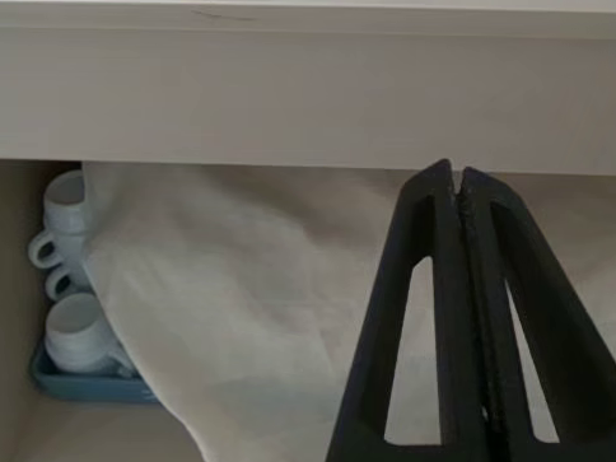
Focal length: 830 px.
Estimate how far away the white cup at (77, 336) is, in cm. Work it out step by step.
True span ~ 7.7 cm
Edges: (59, 302), (98, 373)
Span in pixels = sqrt((98 - 59)**2 + (373 - 302)**2) = 81 px
Distance from the camera = focal length * true span / span in pixels = 830 * 7.7 / 81 = 78.9 cm
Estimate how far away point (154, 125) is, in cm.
44.4
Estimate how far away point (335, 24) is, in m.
0.388
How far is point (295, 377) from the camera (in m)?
0.732
